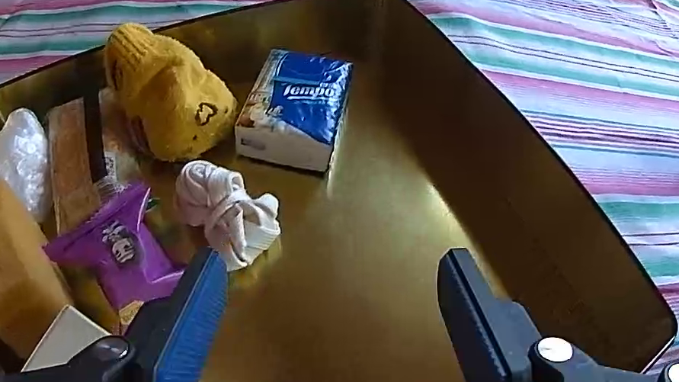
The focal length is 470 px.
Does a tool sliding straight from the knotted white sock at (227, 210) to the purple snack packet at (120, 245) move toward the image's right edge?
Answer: No
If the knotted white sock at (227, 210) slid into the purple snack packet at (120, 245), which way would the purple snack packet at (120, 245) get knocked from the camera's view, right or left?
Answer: Left
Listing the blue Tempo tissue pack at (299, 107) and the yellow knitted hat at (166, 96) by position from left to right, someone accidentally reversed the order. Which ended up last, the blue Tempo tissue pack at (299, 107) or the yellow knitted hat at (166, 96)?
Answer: The yellow knitted hat
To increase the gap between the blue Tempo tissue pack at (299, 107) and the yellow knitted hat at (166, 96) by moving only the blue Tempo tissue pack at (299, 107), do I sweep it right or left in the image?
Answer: Right
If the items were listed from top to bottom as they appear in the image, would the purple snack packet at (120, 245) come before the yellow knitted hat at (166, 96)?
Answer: No
